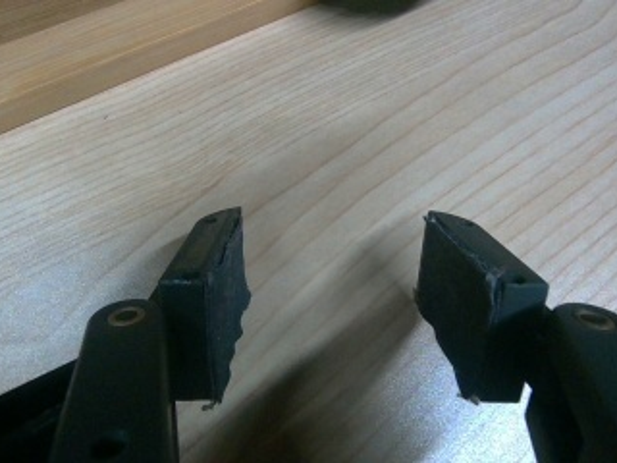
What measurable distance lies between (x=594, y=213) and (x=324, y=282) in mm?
86

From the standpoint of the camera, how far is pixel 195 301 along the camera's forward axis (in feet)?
0.229

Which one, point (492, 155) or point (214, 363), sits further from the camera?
point (492, 155)

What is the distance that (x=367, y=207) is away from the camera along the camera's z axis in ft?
0.399

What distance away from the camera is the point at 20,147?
11.7cm

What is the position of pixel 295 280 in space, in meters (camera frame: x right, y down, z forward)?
(-0.003, 0.013, 0.111)

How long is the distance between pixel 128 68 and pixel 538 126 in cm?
13.3

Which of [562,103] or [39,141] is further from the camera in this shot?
[562,103]

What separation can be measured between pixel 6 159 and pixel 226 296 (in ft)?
0.281

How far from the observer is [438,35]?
0.151m

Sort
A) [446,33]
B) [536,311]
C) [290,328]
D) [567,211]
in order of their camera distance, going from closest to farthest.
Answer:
[536,311] → [290,328] → [567,211] → [446,33]

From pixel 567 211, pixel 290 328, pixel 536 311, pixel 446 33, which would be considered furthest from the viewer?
pixel 446 33

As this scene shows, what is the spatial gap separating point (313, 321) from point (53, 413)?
6.2 cm

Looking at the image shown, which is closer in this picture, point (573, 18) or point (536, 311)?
point (536, 311)

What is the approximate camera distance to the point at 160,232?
11.3cm

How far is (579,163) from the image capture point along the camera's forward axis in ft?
0.444

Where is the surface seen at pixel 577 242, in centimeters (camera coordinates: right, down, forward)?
(7.9, 0.3, 12.5)

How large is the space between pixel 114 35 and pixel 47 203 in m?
0.054

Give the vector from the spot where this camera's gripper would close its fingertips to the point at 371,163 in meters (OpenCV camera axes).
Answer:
(0.013, -0.028, 0.014)

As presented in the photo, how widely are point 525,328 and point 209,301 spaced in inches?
2.13

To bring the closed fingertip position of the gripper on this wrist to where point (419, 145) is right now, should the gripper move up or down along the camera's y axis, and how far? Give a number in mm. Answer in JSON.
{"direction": "up", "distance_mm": 34}

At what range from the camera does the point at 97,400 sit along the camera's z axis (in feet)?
0.169

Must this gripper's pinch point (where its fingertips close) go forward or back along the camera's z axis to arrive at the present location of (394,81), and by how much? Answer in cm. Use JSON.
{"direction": "forward", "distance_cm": 2.7}

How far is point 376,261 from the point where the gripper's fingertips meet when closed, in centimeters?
1.3

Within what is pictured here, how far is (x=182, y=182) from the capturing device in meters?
0.119

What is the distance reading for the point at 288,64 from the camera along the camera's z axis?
0.139 metres

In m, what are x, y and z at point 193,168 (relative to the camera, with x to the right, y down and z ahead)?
(-0.033, -0.018, 0.121)
